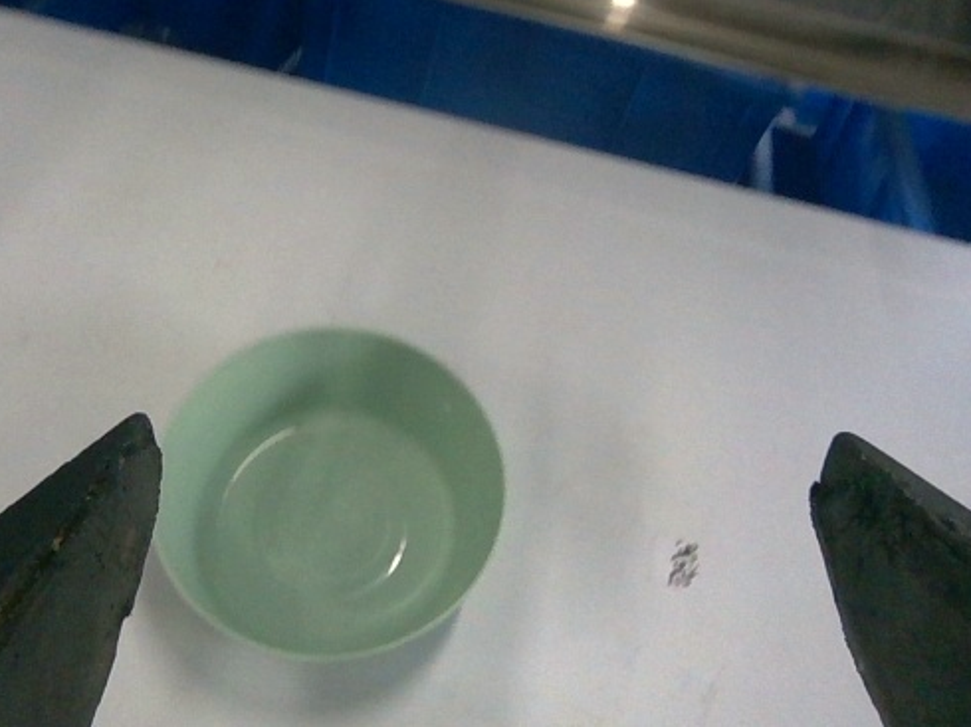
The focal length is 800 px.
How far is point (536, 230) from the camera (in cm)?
43.6
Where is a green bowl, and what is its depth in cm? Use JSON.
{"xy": [329, 492], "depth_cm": 31.8}
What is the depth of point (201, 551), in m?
0.285
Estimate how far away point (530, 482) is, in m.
0.331
